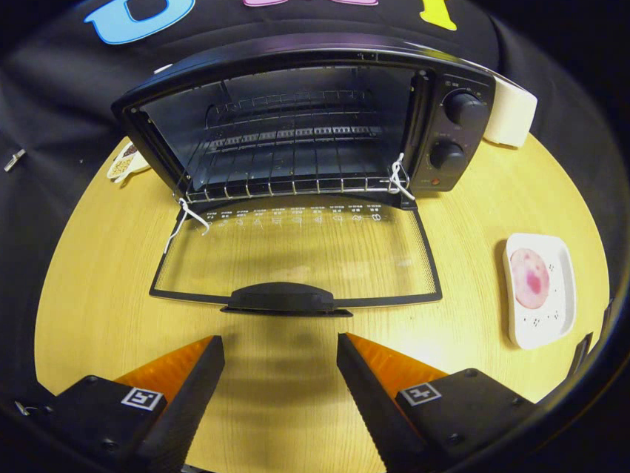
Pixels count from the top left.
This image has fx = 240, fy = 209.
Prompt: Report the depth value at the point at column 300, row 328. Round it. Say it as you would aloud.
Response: Twenty-one centimetres.

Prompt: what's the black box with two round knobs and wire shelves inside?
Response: a toaster oven

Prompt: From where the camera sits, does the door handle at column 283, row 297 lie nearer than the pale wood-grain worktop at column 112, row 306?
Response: Yes.

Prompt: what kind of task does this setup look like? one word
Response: Cooking

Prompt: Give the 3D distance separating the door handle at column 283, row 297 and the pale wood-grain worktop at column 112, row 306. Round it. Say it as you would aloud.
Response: Twenty-five centimetres.

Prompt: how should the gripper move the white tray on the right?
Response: Grip it gently by the rim and keep it level so the pink item doesn't slide out.

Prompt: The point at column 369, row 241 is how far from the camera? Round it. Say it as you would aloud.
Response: Twenty-five centimetres.

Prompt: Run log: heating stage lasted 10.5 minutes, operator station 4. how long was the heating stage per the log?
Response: The heating stage lasted 10.5 minutes.

